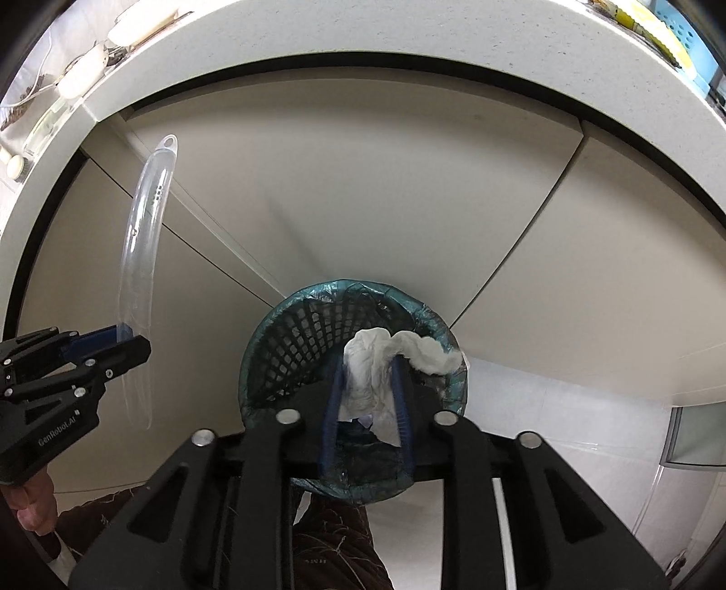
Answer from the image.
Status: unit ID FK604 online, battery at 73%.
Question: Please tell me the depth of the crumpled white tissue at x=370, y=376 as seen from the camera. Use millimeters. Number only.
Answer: 123

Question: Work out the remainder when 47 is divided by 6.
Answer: The remainder is 5.

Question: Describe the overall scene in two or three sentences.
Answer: A wide-angle view looks down at a dark, lattice-sided bin lined with a plastic bag, standing on a pale tiled floor in front of light-coloured cabinets. Black gripper jaws hold a crumpled white tissue over the bin, while another black gripper at the left holds a long, clear plastic object. A light speckled countertop curves across the top, with a few items resting on it.

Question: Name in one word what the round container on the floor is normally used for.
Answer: Trash

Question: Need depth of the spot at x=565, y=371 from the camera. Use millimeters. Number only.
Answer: 451

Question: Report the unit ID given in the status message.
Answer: The unit ID is FK604.

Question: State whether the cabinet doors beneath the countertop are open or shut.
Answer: The cabinet doors are shut.

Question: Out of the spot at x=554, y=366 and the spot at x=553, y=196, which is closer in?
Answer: spot at x=553, y=196

